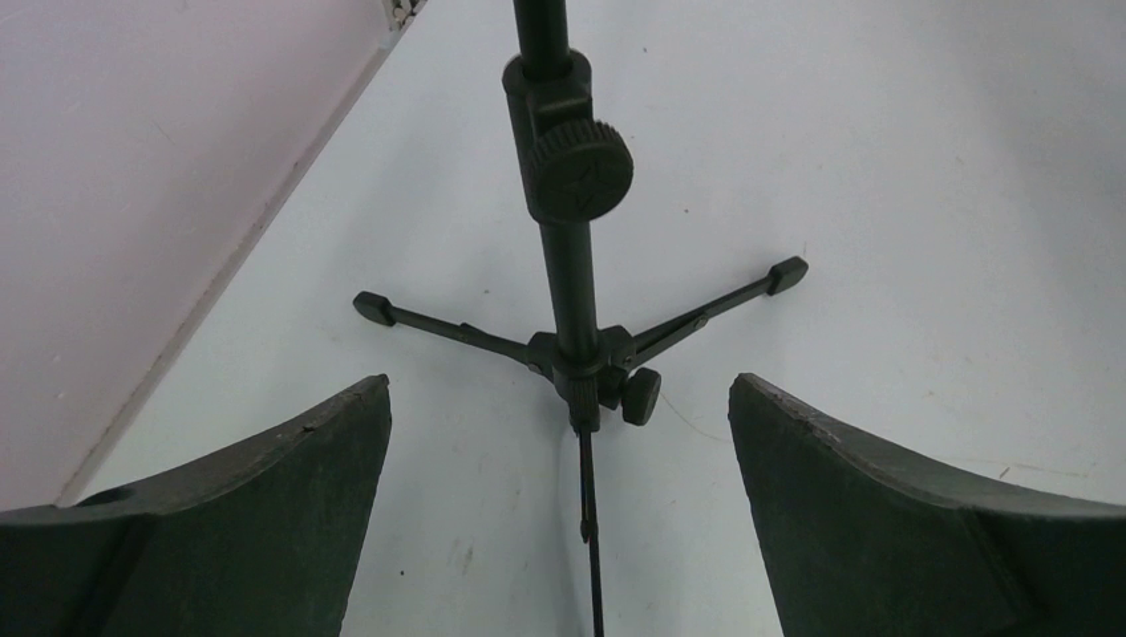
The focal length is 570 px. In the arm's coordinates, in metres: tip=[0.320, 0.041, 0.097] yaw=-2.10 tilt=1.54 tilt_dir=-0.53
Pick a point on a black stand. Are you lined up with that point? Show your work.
Black stand: at (576, 162)
Where the gripper would land if lowered vertically: (581, 494)
Offset right in the image ≈ 0.009 m
Offset up in the image ≈ 0.014 m
Image right, in the arm's axes = (cos(yaw), sin(yaw)) = (cos(-2.10), sin(-2.10)) = (-0.505, -0.863)
Image up, in the arm's axes = (-sin(yaw), cos(yaw)) = (0.863, -0.505)
Move = offset right * image right + offset up * image up = 0.009 * (-0.505, -0.863) + 0.014 * (0.863, -0.505) = (0.008, -0.015) m
Target = tip + move = (0.320, 0.041) + (0.008, -0.015) = (0.328, 0.026) m
Length of the move = sqrt(0.008^2 + (-0.015)^2) = 0.017 m
Lined up (within 0.02 m)? 0.017 < 0.02, so yes
